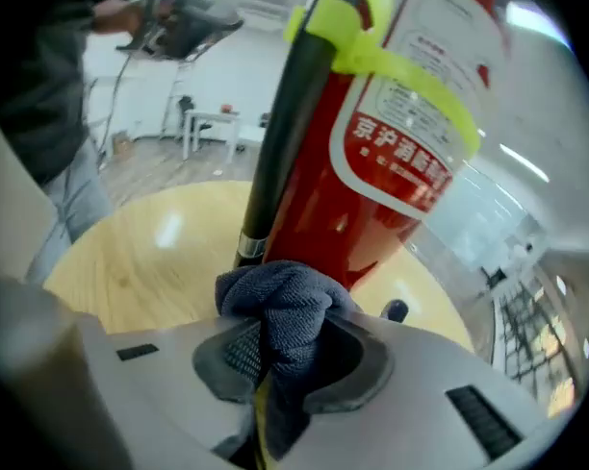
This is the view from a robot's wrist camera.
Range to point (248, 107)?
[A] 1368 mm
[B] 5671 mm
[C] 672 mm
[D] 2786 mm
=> D
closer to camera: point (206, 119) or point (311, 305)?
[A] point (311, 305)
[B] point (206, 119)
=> A
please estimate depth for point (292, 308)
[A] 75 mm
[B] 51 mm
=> A
